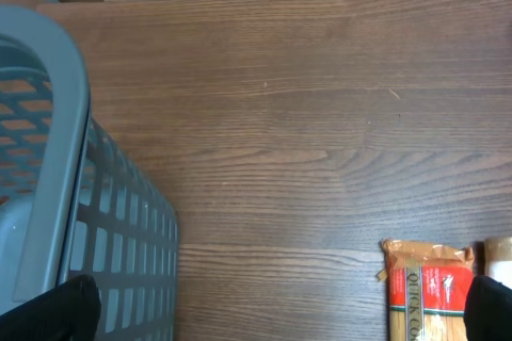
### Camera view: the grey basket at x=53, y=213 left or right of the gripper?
Left!

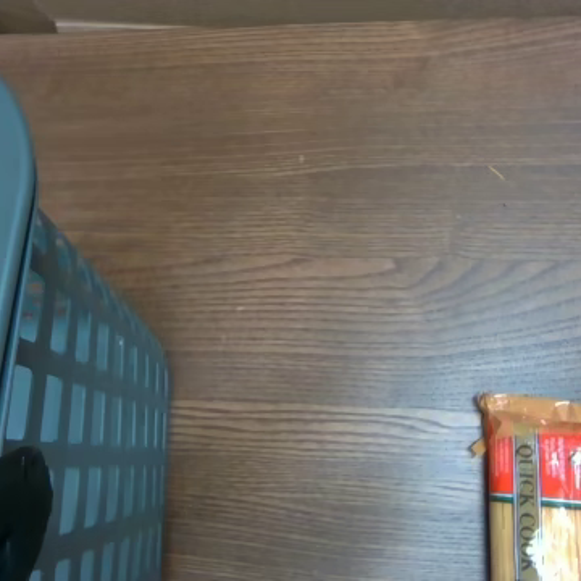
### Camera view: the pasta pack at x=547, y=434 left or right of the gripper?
Right!

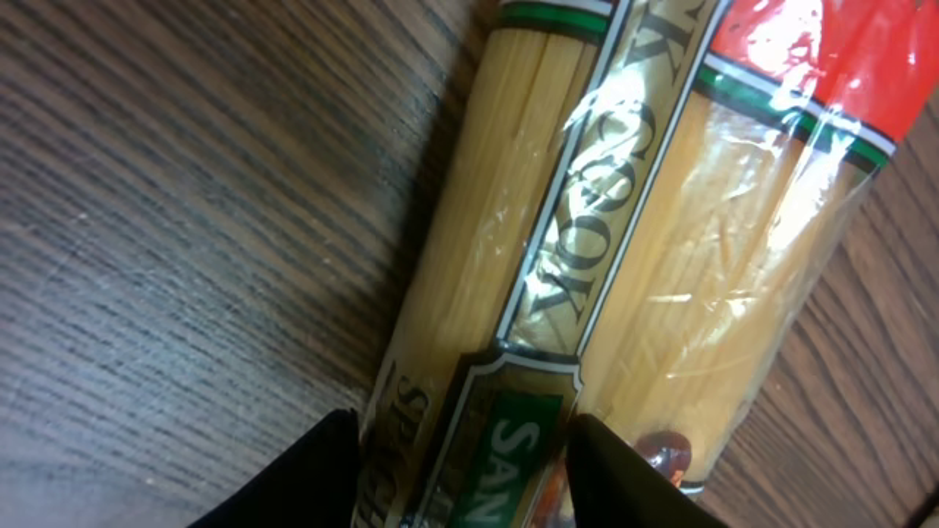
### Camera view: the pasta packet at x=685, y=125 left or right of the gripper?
Right!

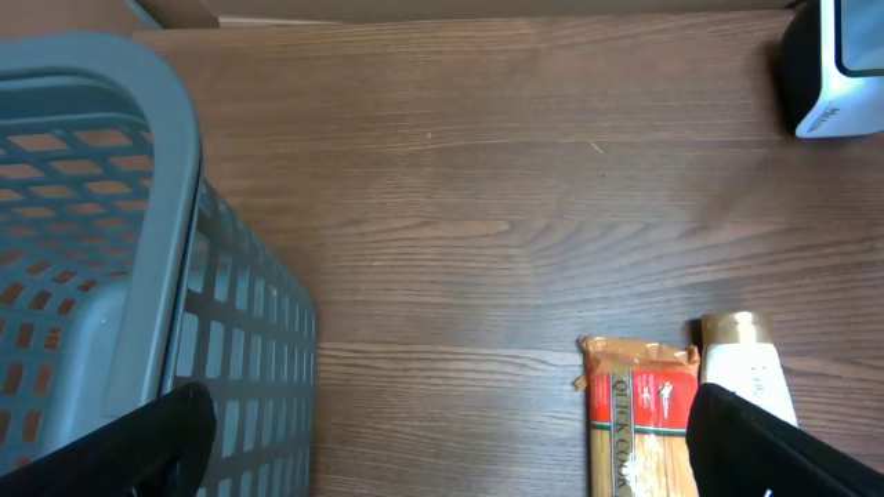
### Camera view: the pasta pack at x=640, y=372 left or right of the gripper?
Right!

